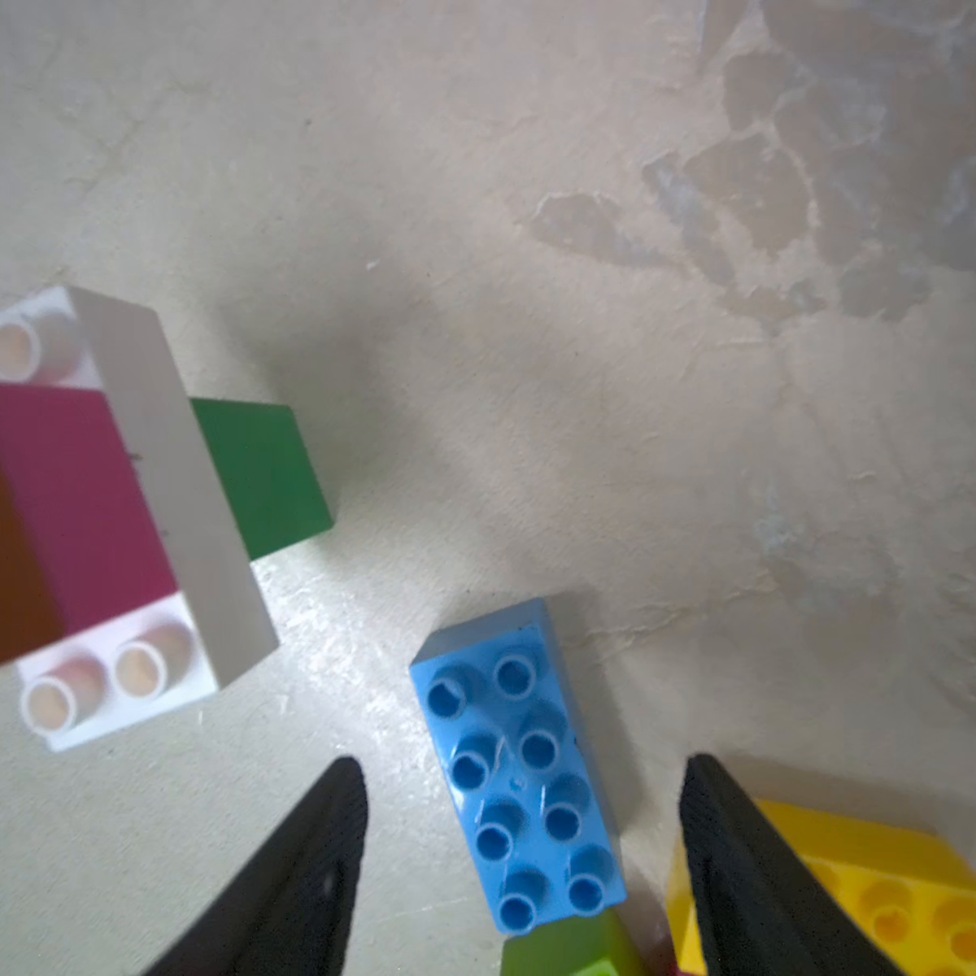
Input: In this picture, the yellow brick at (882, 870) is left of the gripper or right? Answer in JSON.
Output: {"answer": "right"}
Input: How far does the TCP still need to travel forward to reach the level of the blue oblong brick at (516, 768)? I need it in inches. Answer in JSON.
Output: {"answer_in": 0.9}
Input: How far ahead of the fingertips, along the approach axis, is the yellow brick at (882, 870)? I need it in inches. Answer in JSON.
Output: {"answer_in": 0.4}
